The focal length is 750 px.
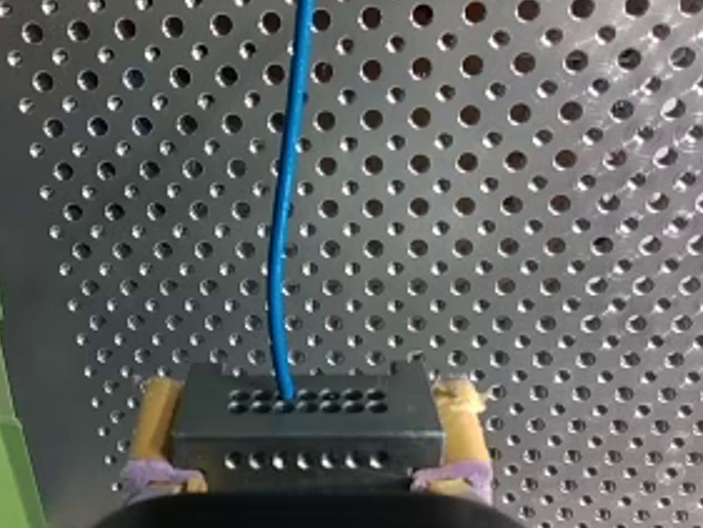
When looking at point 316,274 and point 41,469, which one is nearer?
point 316,274

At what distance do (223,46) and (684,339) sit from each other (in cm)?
24.5

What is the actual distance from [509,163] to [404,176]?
4.5cm

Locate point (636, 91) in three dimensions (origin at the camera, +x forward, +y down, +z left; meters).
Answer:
(0.311, -0.068, -0.112)

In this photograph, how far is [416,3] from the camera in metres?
0.299

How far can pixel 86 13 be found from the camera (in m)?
0.304

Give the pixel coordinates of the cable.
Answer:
[281, 226]

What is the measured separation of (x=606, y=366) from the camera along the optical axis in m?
0.369

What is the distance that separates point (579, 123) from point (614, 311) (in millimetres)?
92

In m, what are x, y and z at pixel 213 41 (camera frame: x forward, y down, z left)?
(0.306, -0.090, 0.056)

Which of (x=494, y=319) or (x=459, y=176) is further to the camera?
(x=494, y=319)

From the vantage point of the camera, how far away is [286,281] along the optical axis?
35.9cm

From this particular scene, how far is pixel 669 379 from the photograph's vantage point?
0.370m

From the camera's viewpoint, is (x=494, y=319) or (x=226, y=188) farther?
(x=494, y=319)

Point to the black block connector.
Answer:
(298, 426)

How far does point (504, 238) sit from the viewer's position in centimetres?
34.1

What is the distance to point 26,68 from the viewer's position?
31.4cm

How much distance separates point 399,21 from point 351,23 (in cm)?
1.9

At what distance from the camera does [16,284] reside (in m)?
0.361
